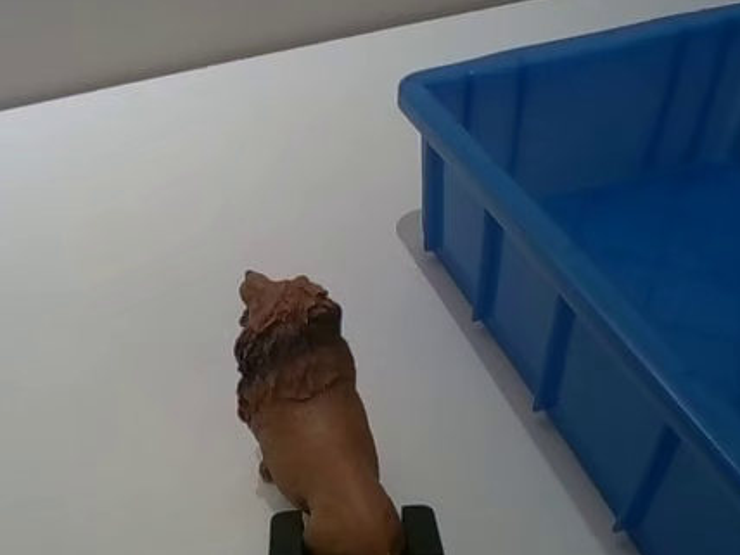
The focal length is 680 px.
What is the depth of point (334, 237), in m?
0.30
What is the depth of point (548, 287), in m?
0.19
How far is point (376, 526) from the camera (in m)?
0.15
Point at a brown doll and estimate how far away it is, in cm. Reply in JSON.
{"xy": [301, 405], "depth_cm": 16.2}
